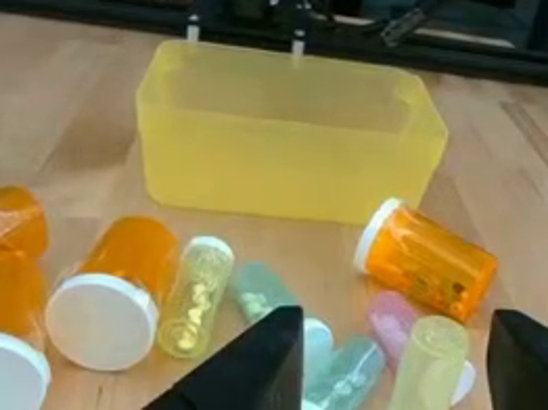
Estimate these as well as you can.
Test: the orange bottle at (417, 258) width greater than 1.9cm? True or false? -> True.
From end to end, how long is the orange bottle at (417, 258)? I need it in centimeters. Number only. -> 7.1
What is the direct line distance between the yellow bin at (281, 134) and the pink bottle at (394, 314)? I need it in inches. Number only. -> 4.8
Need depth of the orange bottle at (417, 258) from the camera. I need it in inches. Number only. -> 14.2
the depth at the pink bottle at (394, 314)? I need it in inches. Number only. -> 13.6
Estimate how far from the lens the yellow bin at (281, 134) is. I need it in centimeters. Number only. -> 38.7
